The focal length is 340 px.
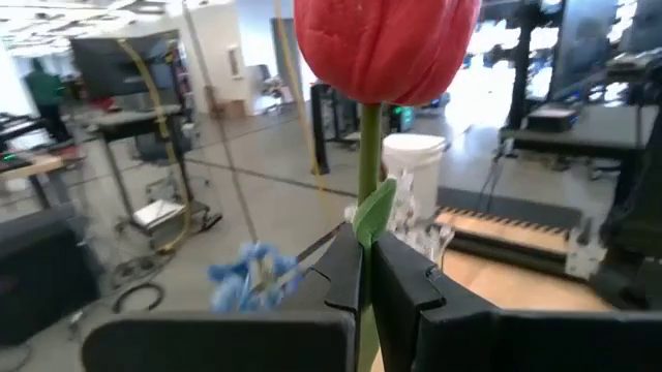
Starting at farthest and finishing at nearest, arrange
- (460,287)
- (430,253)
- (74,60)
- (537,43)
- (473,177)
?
(473,177) → (74,60) → (537,43) → (430,253) → (460,287)

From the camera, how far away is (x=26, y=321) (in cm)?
182.5

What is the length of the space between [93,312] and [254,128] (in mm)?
3964

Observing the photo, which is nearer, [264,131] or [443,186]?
[443,186]

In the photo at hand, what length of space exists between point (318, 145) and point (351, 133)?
4.204 ft

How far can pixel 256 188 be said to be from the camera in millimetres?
3568

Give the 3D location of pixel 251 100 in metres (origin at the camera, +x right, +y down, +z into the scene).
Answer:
(-1.410, -1.525, 5.776)

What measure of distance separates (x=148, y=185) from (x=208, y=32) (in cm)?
307.3

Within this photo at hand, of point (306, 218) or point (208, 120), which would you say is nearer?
point (306, 218)

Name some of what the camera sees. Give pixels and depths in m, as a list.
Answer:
- bud [385, 47]: 0.079 m
- small leaf [374, 211]: 0.097 m

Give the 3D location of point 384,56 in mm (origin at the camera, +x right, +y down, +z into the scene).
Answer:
(12, -32, 80)

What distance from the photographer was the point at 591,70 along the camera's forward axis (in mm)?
1228

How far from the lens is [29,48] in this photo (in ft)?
12.52

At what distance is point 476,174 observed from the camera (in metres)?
3.37

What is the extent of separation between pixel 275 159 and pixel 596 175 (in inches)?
137.16

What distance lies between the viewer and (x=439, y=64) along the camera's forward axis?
0.08 meters

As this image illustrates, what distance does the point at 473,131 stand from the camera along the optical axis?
15.376 ft

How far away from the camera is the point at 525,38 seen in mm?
1085
